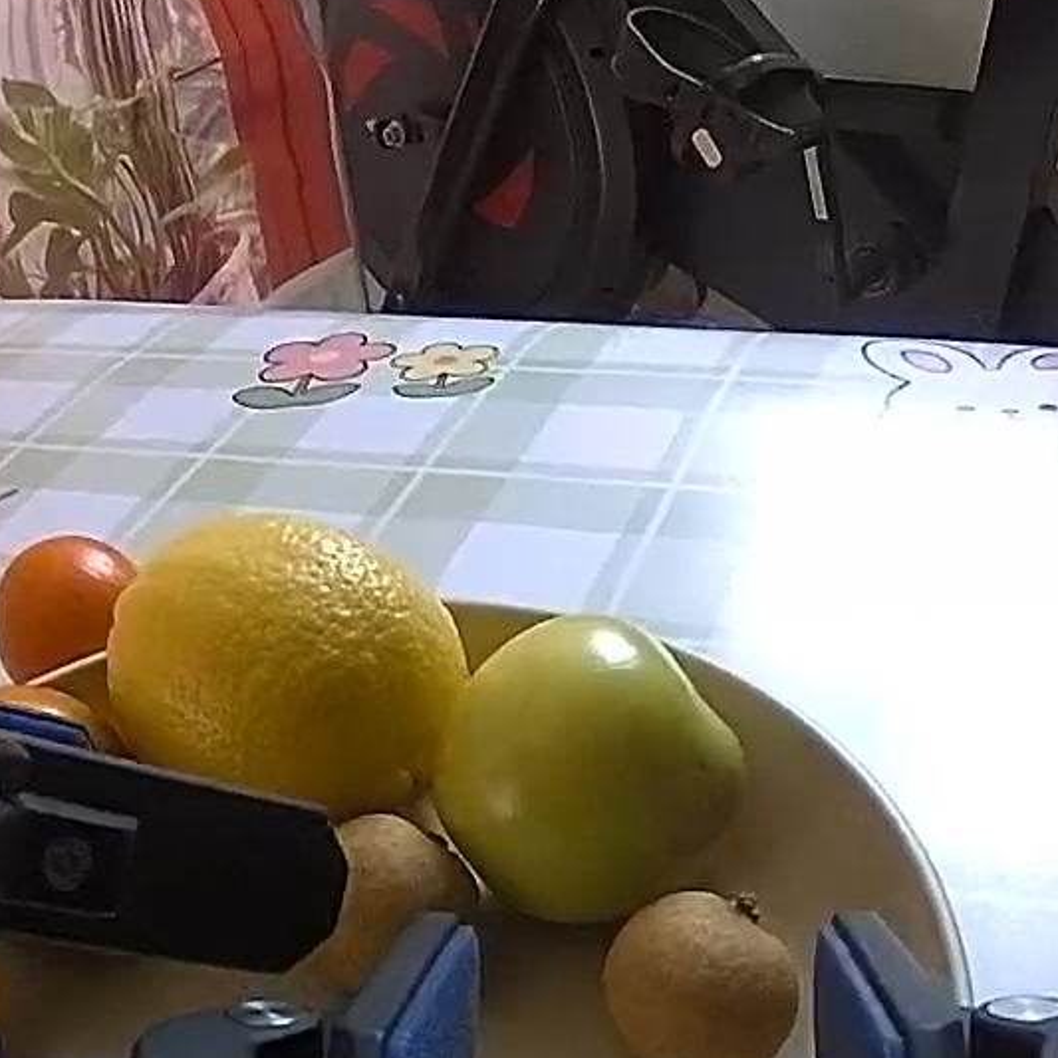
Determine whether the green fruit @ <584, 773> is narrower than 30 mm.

No.

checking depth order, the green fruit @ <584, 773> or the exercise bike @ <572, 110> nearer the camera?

The green fruit, by the look of it.

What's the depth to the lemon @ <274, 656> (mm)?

215 mm or so.

